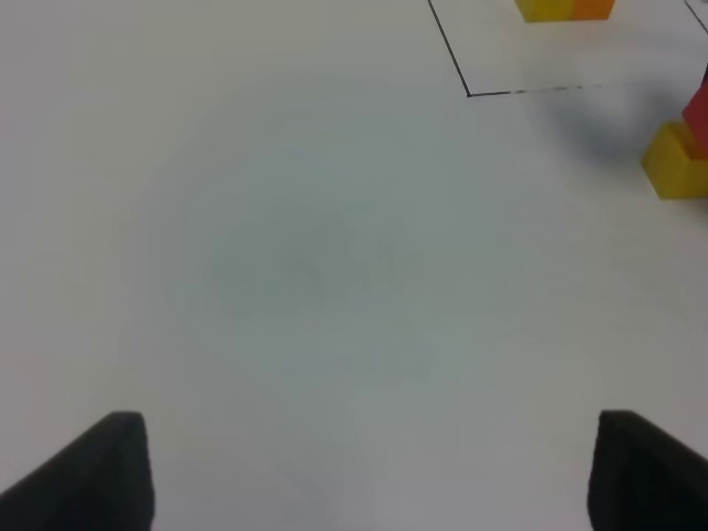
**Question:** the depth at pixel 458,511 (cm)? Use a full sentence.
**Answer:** Measured from the camera, pixel 458,511 is 32.9 cm away.

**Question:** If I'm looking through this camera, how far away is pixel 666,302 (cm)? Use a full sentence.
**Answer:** Pixel 666,302 has a depth from the camera of 40.1 cm.

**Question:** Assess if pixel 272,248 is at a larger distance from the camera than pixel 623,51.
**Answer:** no

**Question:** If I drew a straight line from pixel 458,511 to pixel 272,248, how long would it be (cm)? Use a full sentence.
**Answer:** The estimated distance from pixel 272,248 to pixel 458,511 is 18.8 cm.

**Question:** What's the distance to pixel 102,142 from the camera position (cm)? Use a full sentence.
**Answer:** Relative to the camera, pixel 102,142 sits at a depth of 47.0 cm.

